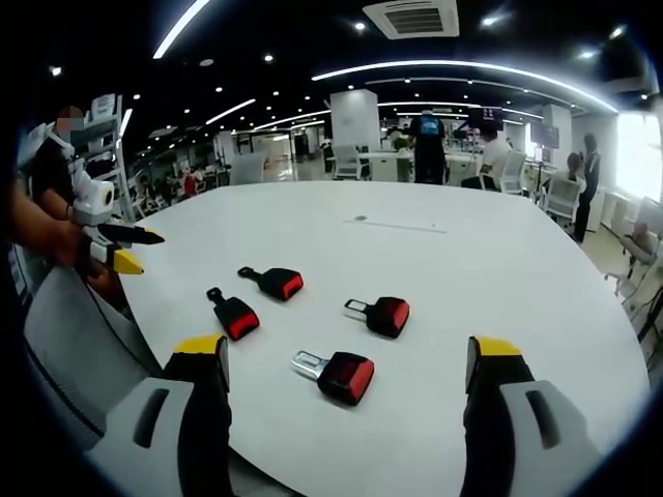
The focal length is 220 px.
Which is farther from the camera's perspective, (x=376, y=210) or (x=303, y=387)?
(x=376, y=210)

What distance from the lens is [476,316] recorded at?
0.843 feet

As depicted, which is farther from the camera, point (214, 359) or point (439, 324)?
point (439, 324)

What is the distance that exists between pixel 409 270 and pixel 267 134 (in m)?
7.407

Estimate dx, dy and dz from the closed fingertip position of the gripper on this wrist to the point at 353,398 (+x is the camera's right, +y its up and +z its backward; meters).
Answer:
(0.010, -0.088, -0.045)

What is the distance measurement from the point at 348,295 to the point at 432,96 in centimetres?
730.4

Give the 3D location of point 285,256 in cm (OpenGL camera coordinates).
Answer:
(-12.2, -3.1, -48.4)

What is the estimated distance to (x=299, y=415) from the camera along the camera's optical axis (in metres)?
0.166

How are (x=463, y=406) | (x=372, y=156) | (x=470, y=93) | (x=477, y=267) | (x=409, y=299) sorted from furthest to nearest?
(x=470, y=93)
(x=372, y=156)
(x=477, y=267)
(x=409, y=299)
(x=463, y=406)

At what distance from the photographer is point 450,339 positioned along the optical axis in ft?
0.766

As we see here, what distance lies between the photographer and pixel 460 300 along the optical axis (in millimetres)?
293

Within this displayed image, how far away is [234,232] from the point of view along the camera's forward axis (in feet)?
2.200

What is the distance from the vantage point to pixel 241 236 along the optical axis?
2.057 ft

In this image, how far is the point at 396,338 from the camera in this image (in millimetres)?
252

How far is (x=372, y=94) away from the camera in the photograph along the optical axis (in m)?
5.008

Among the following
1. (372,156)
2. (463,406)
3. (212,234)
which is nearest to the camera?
(463,406)

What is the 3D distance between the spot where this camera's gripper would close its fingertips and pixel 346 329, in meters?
0.161

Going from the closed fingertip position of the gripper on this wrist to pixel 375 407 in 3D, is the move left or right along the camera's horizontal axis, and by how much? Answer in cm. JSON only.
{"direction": "right", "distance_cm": 3.2}

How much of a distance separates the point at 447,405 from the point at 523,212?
2.593 feet

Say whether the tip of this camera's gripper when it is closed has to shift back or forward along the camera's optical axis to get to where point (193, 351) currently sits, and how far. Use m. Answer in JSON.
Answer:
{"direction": "back", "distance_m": 0.051}

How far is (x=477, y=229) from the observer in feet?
1.692

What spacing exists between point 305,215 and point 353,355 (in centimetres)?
58.4

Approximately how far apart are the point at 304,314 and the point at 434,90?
7145 millimetres

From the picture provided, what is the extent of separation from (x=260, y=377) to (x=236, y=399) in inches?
1.67

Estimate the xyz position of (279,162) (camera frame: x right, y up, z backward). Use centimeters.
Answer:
(-183.0, 245.5, -618.4)

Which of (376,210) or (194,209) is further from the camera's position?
(194,209)

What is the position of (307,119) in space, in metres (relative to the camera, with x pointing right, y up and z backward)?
(-1.037, 3.978, -6.233)
